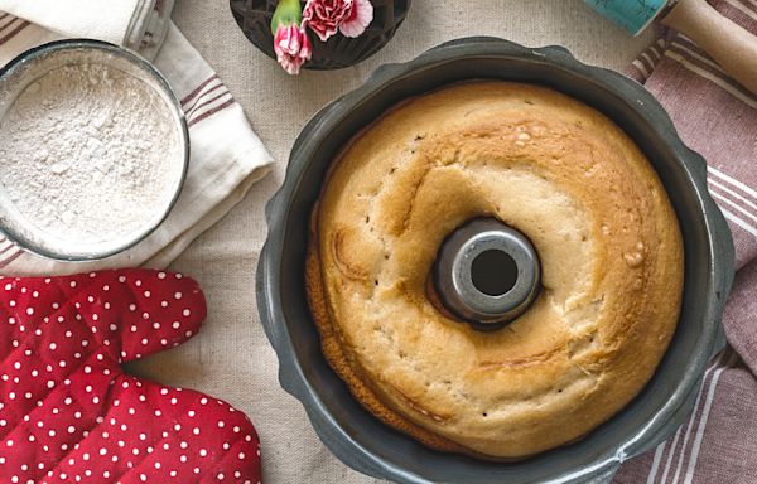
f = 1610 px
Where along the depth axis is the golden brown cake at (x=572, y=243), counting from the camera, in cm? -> Around 82.9 cm
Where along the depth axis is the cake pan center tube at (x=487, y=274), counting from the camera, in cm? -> Around 86.7 cm
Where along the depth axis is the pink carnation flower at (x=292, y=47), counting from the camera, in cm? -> Around 94.4 cm
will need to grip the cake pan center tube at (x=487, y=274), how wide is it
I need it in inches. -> Around 2.3 in
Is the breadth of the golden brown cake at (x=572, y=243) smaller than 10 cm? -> No
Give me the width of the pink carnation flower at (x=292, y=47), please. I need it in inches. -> Around 0.9 in
